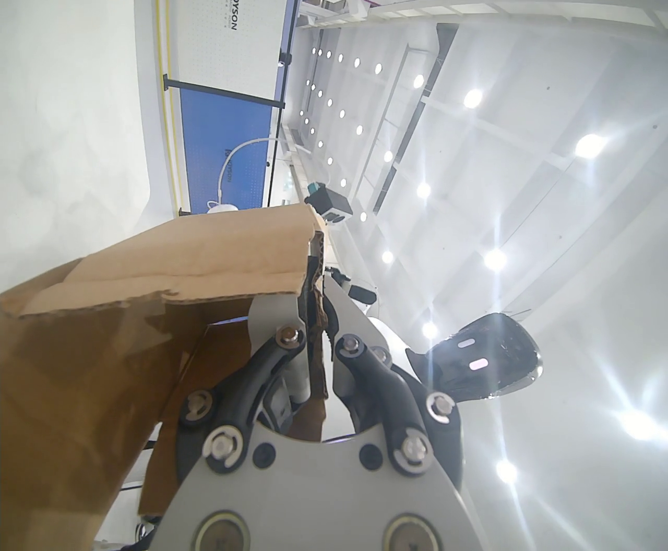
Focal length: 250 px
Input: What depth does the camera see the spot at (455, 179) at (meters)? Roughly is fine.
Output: 4.31m.
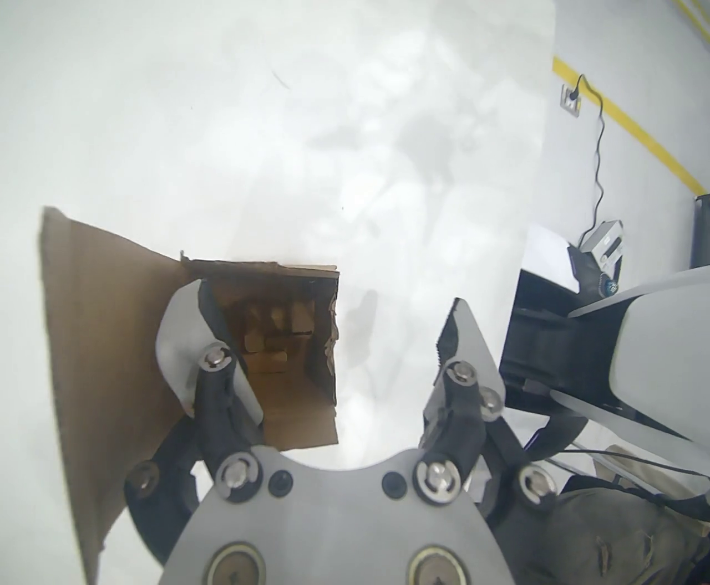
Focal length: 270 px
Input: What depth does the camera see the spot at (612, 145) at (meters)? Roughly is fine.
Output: 1.17m.
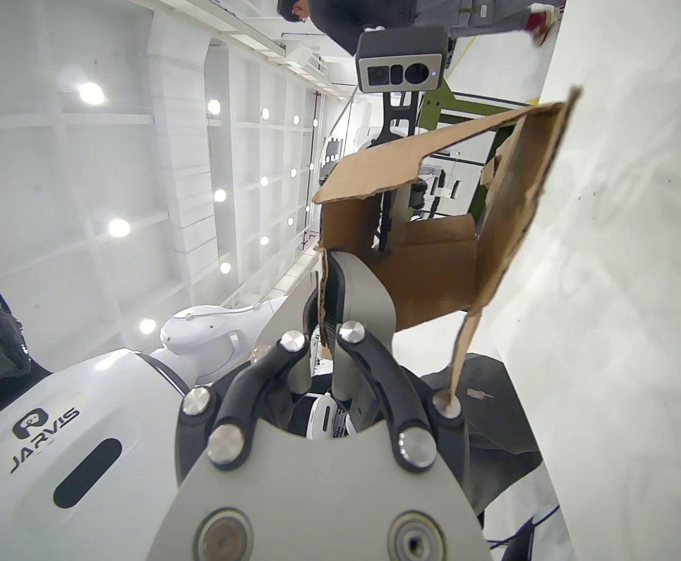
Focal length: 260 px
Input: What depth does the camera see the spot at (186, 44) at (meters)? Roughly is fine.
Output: 3.14m.
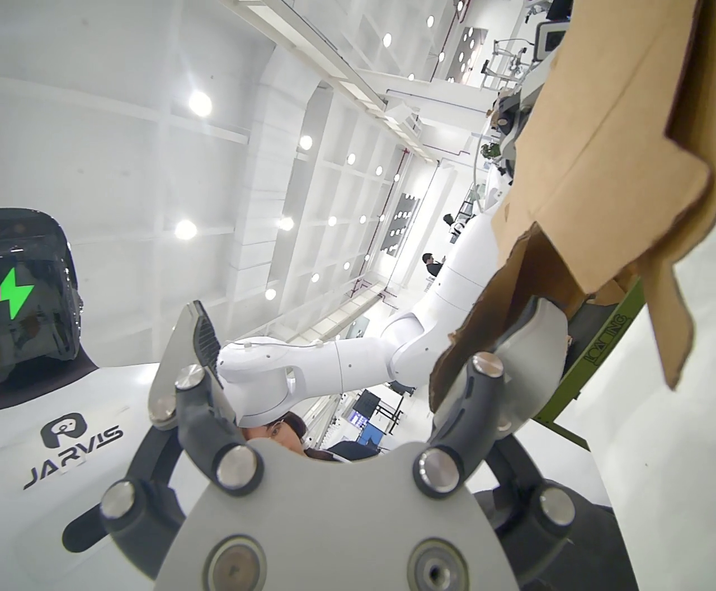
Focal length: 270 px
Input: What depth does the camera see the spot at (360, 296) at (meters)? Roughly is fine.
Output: 6.25m.
